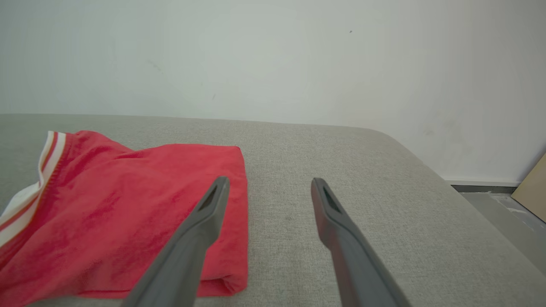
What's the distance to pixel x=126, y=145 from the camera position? About 314 mm from the camera.
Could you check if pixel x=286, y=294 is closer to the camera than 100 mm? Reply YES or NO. NO.
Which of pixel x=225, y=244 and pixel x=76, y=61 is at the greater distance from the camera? Pixel x=76, y=61, by depth.
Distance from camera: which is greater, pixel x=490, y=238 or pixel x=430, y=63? I think pixel x=430, y=63.
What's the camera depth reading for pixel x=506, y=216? It's 747 mm away.
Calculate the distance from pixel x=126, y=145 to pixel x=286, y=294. The distance is about 300 mm.
